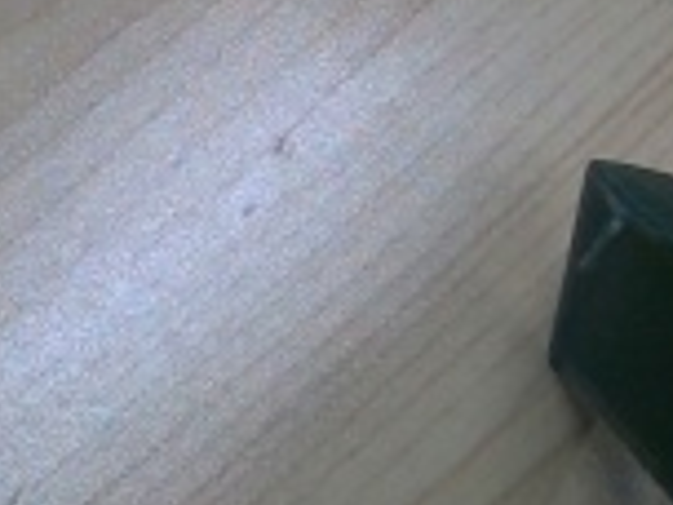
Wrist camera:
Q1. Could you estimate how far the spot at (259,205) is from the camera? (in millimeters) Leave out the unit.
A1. 112

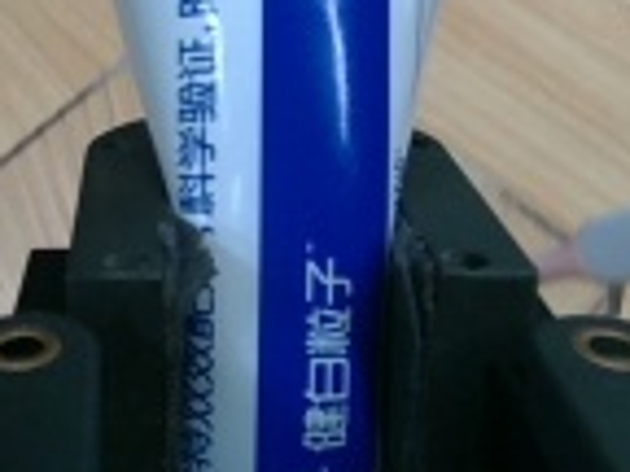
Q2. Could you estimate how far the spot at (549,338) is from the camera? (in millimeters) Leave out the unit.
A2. 76

